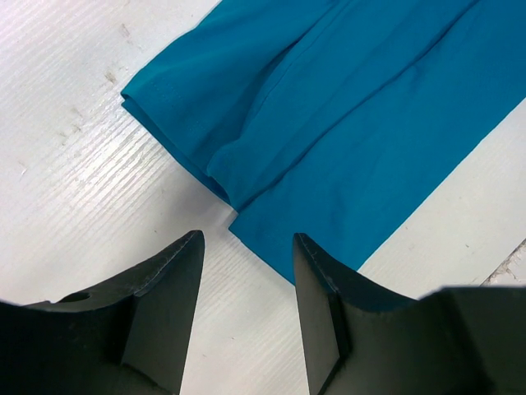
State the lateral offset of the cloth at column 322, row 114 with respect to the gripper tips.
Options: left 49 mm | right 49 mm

right 49 mm

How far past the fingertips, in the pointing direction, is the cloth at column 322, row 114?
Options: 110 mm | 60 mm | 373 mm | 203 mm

110 mm

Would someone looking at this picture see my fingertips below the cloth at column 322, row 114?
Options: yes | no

yes

